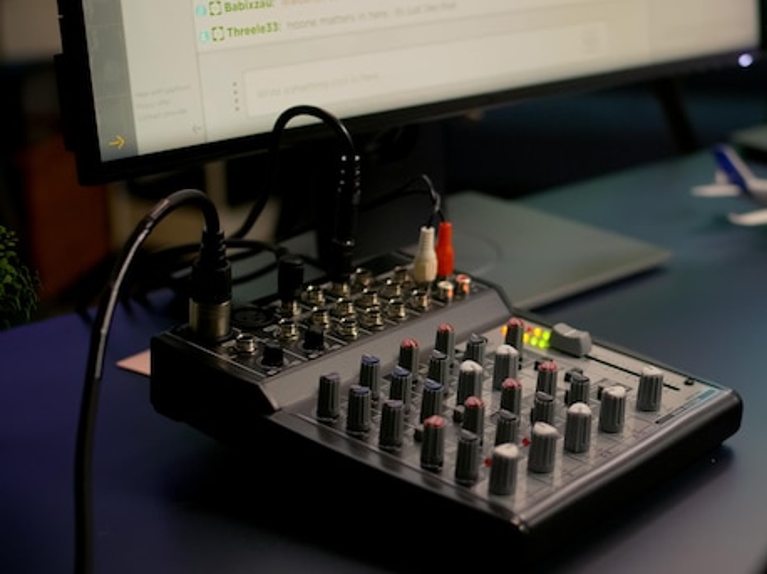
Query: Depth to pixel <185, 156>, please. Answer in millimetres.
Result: Somewhere near 910 mm.
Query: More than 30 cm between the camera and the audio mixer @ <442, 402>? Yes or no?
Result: yes
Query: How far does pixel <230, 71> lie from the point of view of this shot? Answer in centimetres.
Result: Depth: 92.1 cm.
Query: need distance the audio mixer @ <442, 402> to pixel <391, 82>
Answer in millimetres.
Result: They're about 219 mm apart.
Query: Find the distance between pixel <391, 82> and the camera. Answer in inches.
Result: Depth: 38.6 in.
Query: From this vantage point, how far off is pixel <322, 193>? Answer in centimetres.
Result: Somewhere near 100.6 cm.
